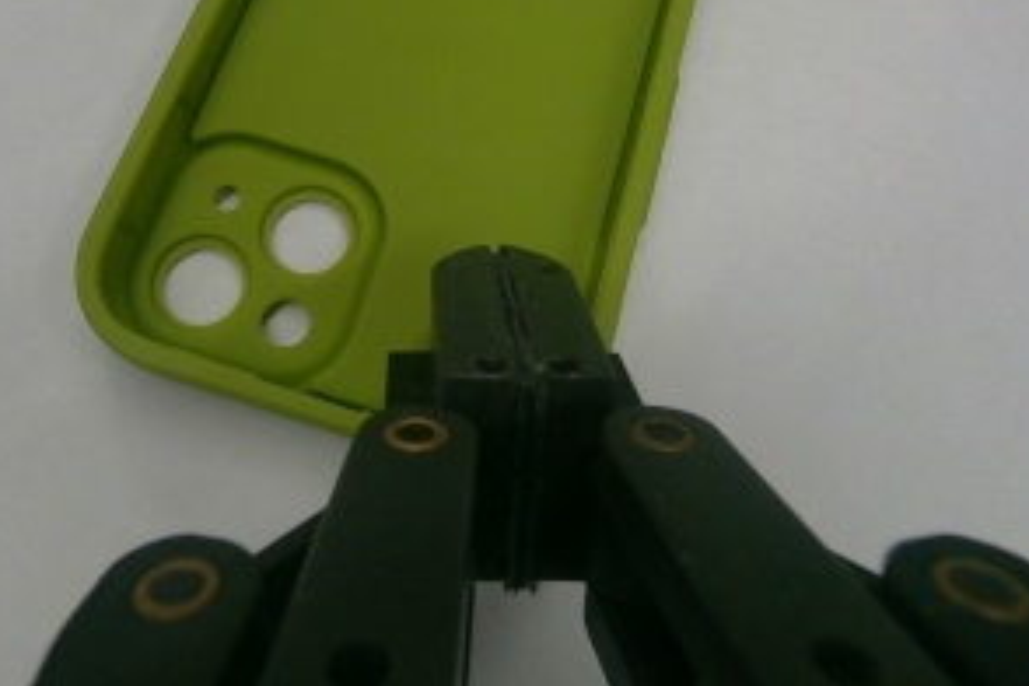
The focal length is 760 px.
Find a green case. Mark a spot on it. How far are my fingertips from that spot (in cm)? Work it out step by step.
Where the fingertips would meet: pixel (482, 319), depth ~ 11.4 cm
Green case: pixel (418, 82), depth ~ 11.9 cm
Ahead = object depth - fingertip depth = 11.9 - 11.4 = 0.5 cm
Right of the fingertips ~ -1.0 cm
Down from the fingertips ~ -3.7 cm
Straight-line distance = sqrt(ahead**2 + right**2 + down**2) = sqrt(0.5**2 + (-1.0)**2 + (-3.7)**2) = 3.9 cm
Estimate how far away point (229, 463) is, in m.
0.111
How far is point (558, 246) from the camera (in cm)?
11.0
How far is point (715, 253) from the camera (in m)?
0.124
